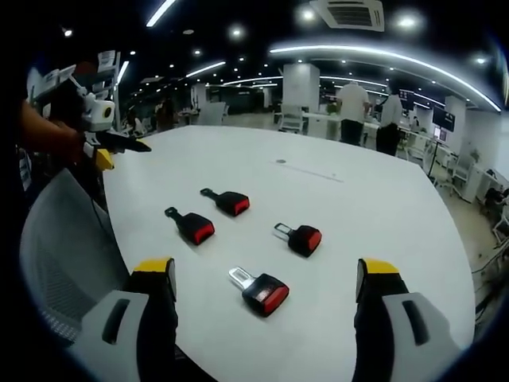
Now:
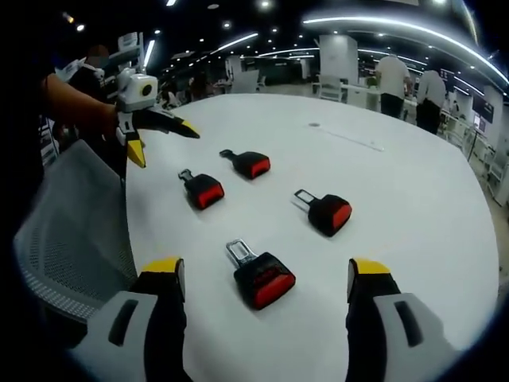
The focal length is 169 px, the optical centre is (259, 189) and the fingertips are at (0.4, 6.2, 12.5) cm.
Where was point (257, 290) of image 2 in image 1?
[263, 302]
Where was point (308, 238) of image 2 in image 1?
[290, 260]
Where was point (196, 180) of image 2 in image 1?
[187, 219]
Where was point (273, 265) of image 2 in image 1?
[271, 281]
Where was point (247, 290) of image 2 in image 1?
[255, 304]
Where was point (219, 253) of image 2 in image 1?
[223, 280]
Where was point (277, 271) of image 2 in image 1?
[275, 285]
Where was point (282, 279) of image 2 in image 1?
[280, 291]
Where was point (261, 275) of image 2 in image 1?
[263, 290]
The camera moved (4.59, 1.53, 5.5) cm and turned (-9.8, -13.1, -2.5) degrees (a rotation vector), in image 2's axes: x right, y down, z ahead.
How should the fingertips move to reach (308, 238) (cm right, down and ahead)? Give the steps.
Same point in image 1: (290, 260)
Lens distortion: small
Corrected for the turn = (290, 260) rotated by (9.8, 13.1, 2.5) degrees = (327, 234)
Disparity in x = 327 - 308 = 19 px
Pixels from centre = 327 - 259 = 68 px
Depth = (focal length · move right - pixels from centre · move ahead) / disparity = (169 · 4.59 - 68 · 5.5) / 19 = (775.71 - 374) / 19 = 401.71 / 19 = 21.1 cm
Right of the camera ≈ 6.5 cm
Down from the camera ≈ 6.6 cm
Offset = (right, down, depth) - fingertips = (6.5, 6.6, 21.1) - (0.4, 6.2, 12.5) = (6.1, 0.4, 8.6) cm
Between the fingers? no
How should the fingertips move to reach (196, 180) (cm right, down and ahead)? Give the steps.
Same point in image 1: (187, 219)
Lens distortion: small
Corrected for the turn = (187, 219) rotated by (9.8, 13.1, 2.5) degrees = (229, 187)
Disparity in x = 229 - 196 = 33 px
Pixels from centre = 229 - 259 = -30 px
Depth = (focal length · move right - pixels from centre · move ahead) / disparity = (169 · 4.59 - (-30) · 5.5) / 33 = (775.71 - (-165)) / 33 = 940.71 / 33 = 28.5 cm
Right of the camera ≈ -11.2 cm
Down from the camera ≈ -1.6 cm
Offset = (right, down, depth) - fingertips = (-11.2, -1.6, 28.5) - (0.4, 6.2, 12.5) = (-11.6, -7.8, 16.0) cm
Between the fingers? no
